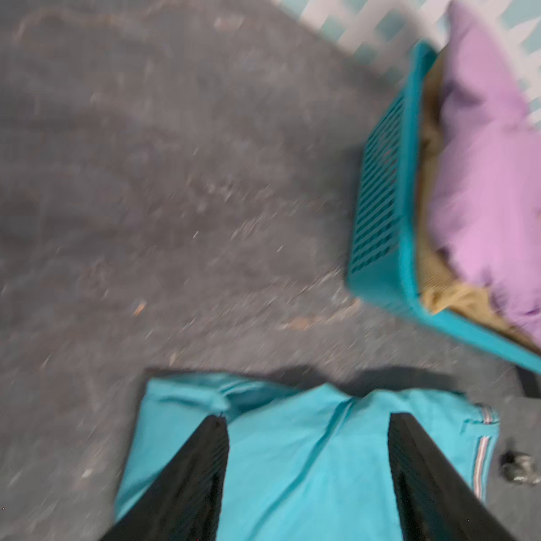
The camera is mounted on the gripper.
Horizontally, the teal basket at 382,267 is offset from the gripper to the right.
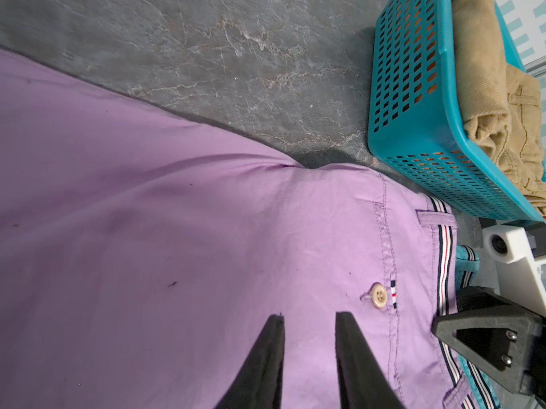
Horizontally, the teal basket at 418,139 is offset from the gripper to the right.
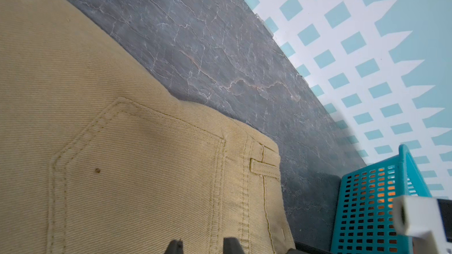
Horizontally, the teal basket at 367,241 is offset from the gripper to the right.
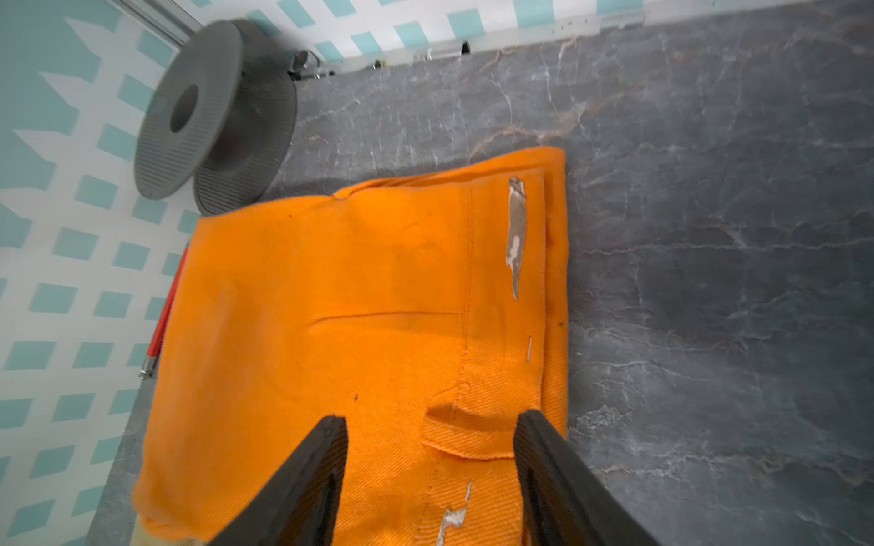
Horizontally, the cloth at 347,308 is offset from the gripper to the left.
